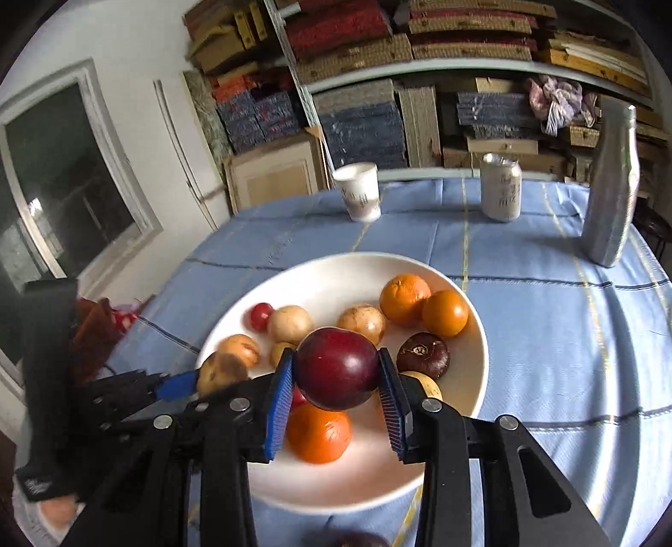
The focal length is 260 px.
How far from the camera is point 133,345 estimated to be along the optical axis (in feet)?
1.09

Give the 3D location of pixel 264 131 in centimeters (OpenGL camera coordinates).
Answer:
(-41.1, 82.3, -132.3)

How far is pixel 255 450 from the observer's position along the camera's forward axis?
5.8cm

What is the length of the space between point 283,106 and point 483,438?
59.76 inches

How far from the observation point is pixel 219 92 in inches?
48.18

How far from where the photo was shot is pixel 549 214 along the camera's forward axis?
31.1 centimetres

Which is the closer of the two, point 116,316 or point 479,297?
point 479,297

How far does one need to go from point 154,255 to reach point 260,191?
670mm

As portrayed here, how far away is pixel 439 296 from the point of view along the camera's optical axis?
7.52 inches

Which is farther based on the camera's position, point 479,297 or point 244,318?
point 244,318

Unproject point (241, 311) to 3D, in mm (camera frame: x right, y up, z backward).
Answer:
(-106, -41, -278)

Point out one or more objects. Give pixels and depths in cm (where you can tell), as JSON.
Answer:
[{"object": "plate", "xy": [327, 275], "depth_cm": 30.0}, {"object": "dark fruit", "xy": [361, 545]}, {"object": "dark red plum", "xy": [338, 367], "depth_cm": 9.8}]

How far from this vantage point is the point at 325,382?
3.83 inches

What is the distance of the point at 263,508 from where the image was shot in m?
0.13

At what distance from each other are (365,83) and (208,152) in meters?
0.97

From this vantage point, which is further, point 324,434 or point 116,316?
point 116,316

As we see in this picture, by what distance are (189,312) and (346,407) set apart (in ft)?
1.15

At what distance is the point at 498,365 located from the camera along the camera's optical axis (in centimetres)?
17.9
